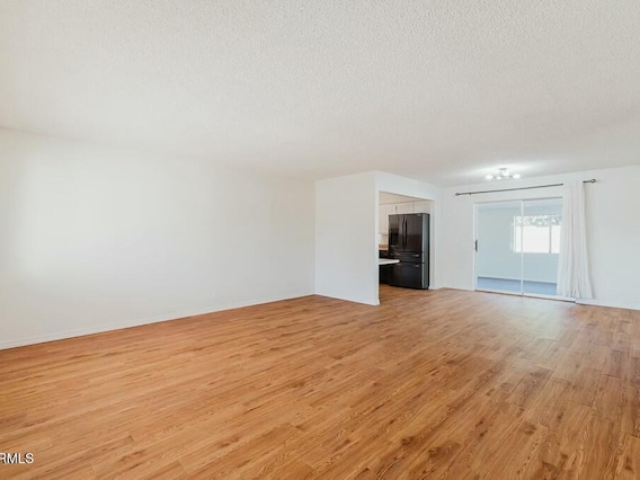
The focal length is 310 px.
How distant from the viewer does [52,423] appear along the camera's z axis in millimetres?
2122

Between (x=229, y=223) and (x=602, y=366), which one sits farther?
(x=229, y=223)

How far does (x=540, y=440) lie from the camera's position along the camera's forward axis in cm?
205

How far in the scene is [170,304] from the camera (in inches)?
193

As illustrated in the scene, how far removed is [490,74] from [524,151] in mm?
2771

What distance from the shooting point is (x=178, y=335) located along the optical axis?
4.13 meters

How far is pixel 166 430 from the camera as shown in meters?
2.07

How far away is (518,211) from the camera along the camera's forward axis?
8.88m

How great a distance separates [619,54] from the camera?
2248 millimetres

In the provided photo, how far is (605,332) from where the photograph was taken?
172 inches

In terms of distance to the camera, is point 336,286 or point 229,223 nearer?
point 229,223

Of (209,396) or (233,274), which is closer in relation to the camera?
(209,396)

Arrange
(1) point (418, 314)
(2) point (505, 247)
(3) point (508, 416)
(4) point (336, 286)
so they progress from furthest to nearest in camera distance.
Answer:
(2) point (505, 247), (4) point (336, 286), (1) point (418, 314), (3) point (508, 416)

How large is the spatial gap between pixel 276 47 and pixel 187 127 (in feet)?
6.43

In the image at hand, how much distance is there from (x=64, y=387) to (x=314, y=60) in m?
3.37

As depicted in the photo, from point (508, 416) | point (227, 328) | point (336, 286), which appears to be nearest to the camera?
point (508, 416)

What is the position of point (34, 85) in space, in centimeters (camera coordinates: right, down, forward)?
(-242, -131, 259)

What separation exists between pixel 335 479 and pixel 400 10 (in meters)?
2.58

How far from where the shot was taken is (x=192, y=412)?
2.29m

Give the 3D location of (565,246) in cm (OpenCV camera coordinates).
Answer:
(470, 12, 619)

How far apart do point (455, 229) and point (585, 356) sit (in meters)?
4.72

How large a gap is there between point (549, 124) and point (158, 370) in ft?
16.1

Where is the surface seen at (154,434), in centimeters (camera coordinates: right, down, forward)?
(-108, 127, 202)
